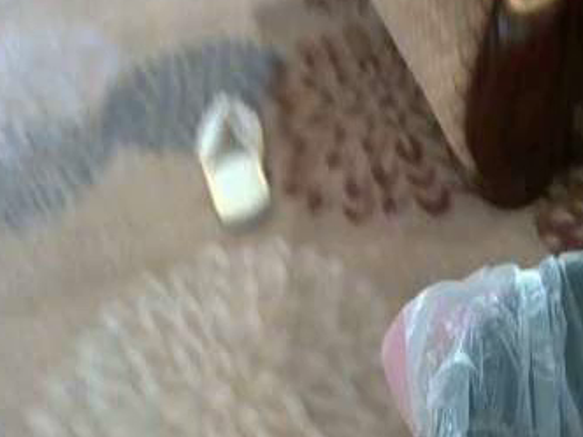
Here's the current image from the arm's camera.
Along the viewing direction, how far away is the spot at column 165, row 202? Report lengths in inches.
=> 38.5 inches
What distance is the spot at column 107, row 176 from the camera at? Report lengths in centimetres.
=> 104.7 centimetres
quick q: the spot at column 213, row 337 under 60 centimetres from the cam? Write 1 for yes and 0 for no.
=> 0
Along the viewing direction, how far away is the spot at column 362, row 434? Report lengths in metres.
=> 0.624 metres
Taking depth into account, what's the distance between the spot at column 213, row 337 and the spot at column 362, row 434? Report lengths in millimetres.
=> 235 millimetres
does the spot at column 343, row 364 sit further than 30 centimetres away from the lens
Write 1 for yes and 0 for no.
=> 1
